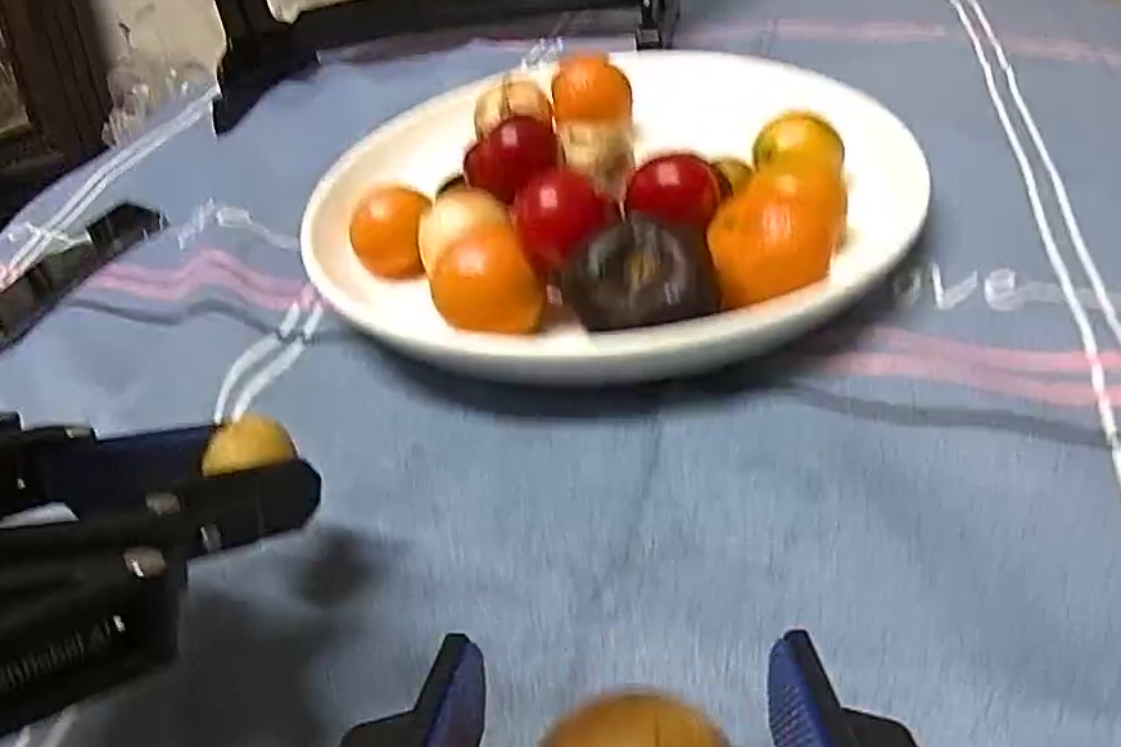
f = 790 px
If the gripper traveled in a straight line from the camera to each object, which trip would be longer, the red fruit at column 557, row 209 or the black phone?
Answer:
The black phone
Looking at this photo, which side of the black phone holds the red fruit at column 557, row 209, left or right?
Answer:
Right
If crop_x is updated from the glossy red tomato at column 521, row 146's center x to the black phone's center x, does the crop move toward the right or left?
Answer:
Left
If you spun the picture half a turn, which of the glossy red tomato at column 521, row 146 or the black phone would sit lower in the frame?
Answer:
The glossy red tomato
